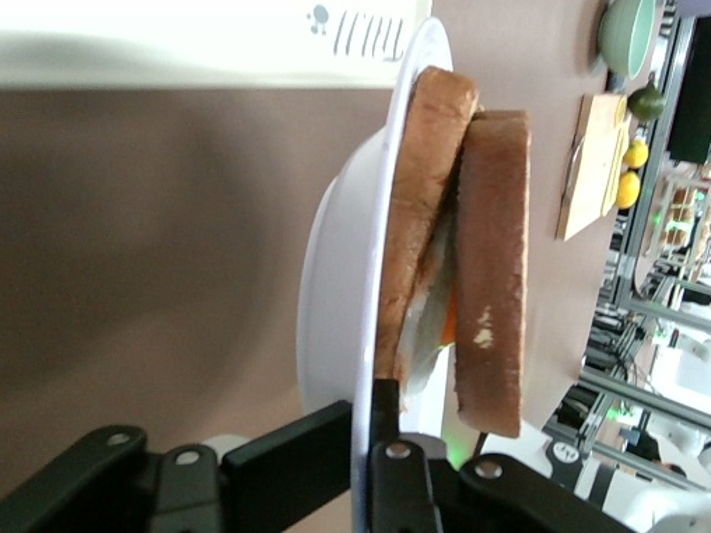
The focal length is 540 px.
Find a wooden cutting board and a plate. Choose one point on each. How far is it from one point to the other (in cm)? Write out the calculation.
Wooden cutting board: at (601, 130), depth ≈ 92.7 cm
Plate: at (346, 242), depth ≈ 17.1 cm
Offset in the image plane ≈ 39.9 cm
Depth offset = 92.7 − 17.1 = 75.6 cm
Distance = √(offset in the image plane² + depth offset²) = √(39.9² + 75.6²) = 85.5 cm
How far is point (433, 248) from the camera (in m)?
0.17
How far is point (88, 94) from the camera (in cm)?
22.2
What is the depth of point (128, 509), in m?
0.10
